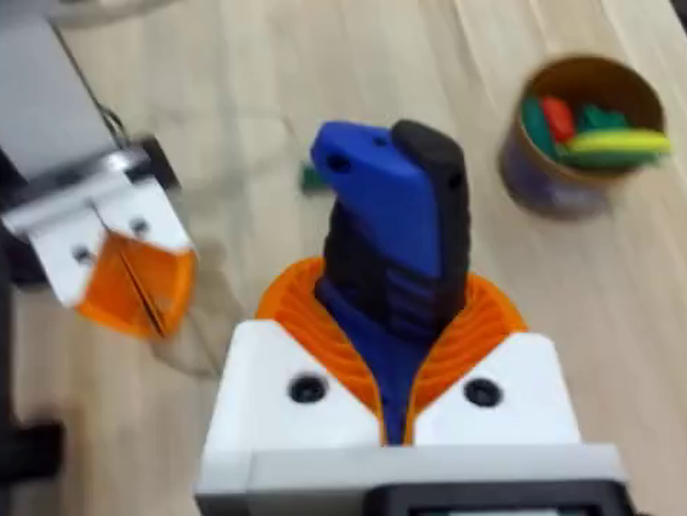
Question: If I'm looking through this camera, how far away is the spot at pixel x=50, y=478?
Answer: 45.8 cm

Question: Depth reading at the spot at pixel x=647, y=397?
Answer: 47.3 cm

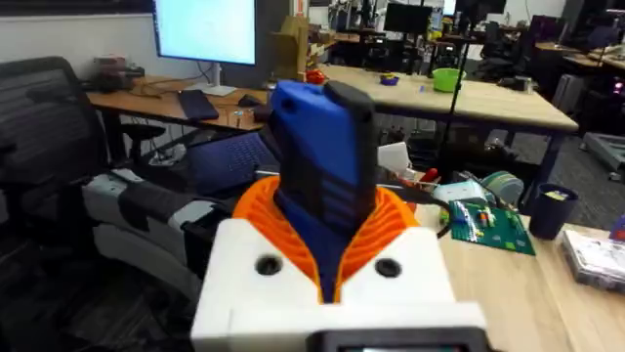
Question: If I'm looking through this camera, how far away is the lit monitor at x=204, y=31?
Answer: 184.2 cm

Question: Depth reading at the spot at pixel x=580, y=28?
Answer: 537.5 cm

